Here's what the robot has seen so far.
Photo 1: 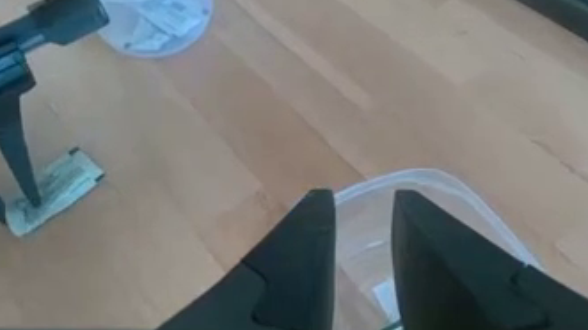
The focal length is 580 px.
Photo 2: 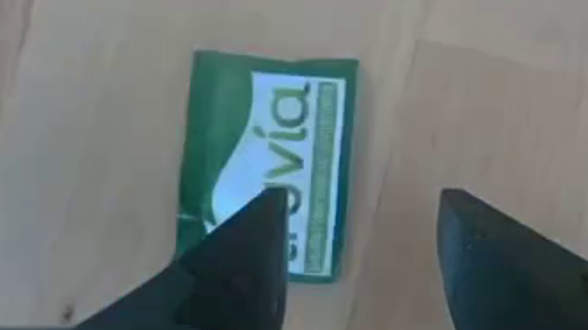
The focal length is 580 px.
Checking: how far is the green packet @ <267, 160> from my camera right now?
13.5 centimetres
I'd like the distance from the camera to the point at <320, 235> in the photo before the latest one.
8.6 centimetres
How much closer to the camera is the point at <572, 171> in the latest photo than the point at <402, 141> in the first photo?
22.3 centimetres
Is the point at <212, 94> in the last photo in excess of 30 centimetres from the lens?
no
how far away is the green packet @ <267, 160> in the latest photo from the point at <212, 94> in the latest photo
2.1 centimetres
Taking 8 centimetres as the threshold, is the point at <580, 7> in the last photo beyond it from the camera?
yes
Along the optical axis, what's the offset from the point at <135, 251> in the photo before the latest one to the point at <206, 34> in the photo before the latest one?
10.9 centimetres
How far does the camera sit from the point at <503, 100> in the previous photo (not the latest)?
36.9 centimetres
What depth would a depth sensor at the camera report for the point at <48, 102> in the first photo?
39.4 centimetres
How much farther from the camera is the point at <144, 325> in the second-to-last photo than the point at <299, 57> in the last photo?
15.6 centimetres
